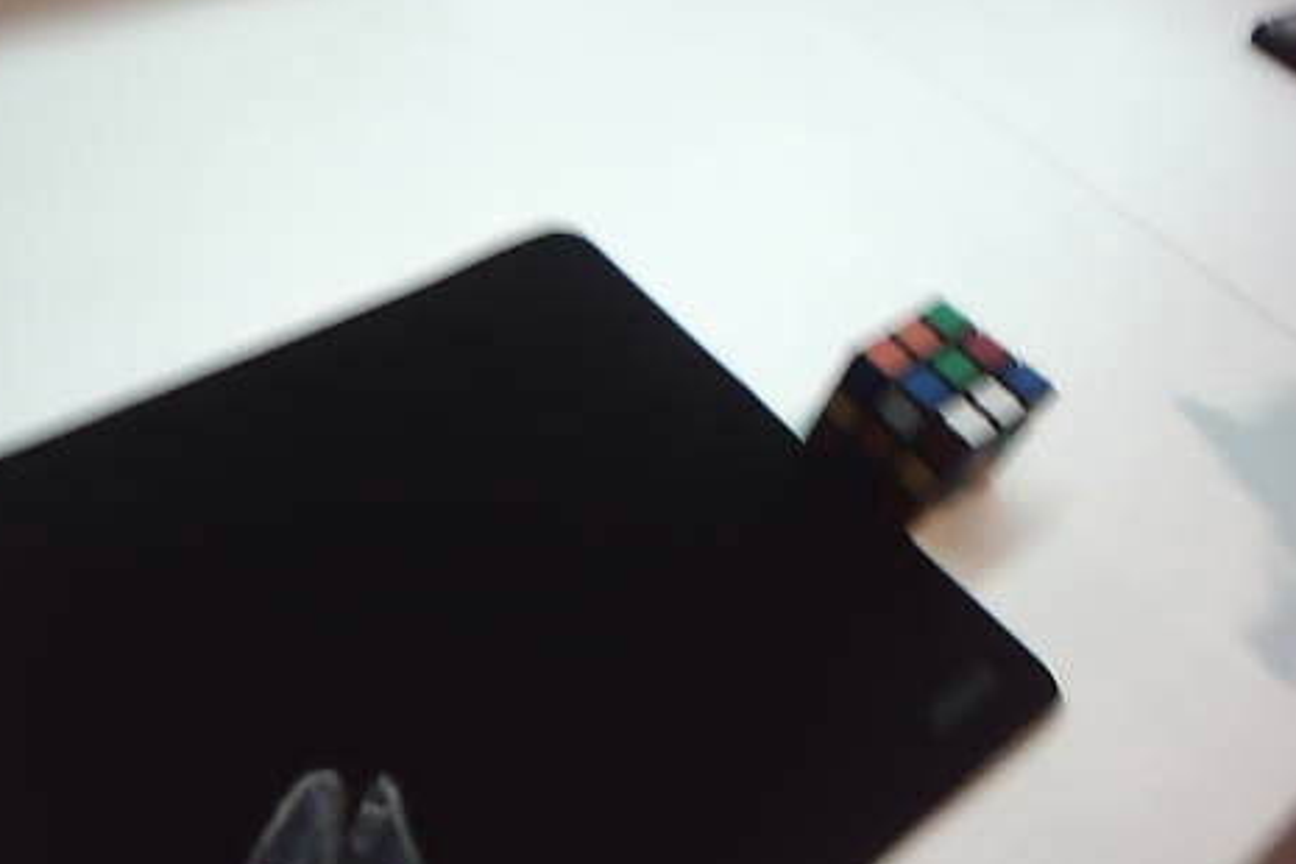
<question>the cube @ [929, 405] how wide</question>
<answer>7.9 centimeters</answer>
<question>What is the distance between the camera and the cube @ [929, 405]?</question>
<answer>46.3 centimeters</answer>
